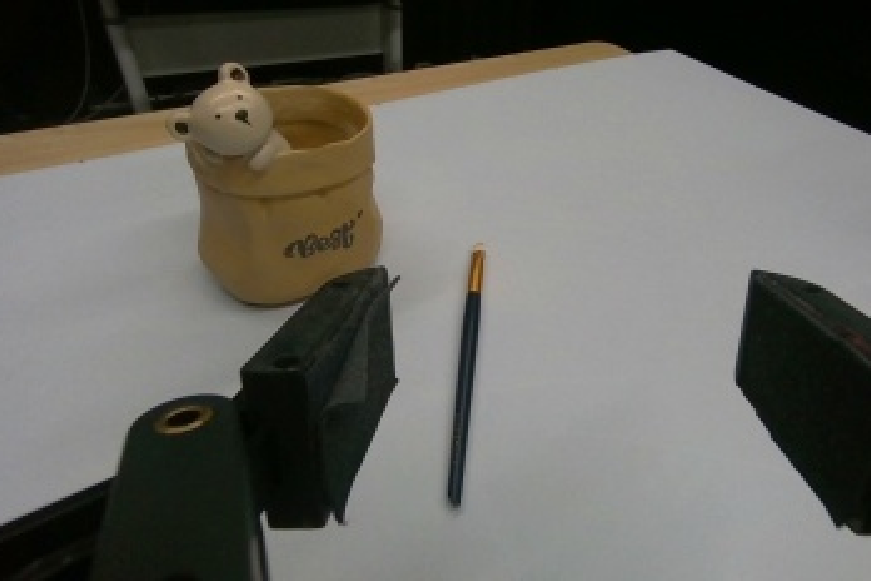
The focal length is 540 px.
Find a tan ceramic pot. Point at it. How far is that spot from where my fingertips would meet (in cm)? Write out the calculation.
Where the fingertips would meet: at (563, 312), depth ≈ 11.2 cm
Tan ceramic pot: at (289, 216), depth ≈ 22.7 cm
Ahead = object depth - fingertip depth = 22.7 - 11.2 = 11.5 cm
Right of the fingertips ≈ -10.4 cm
Down from the fingertips ≈ -3.3 cm
Straight-line distance = sqrt(ahead^2 + right^2 + down^2) = sqrt(11.5^2 + (-10.4)^2 + (-3.3)^2) = 15.9 cm
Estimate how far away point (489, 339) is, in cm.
25.4
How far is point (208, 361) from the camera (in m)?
0.222
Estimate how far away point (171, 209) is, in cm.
30.0
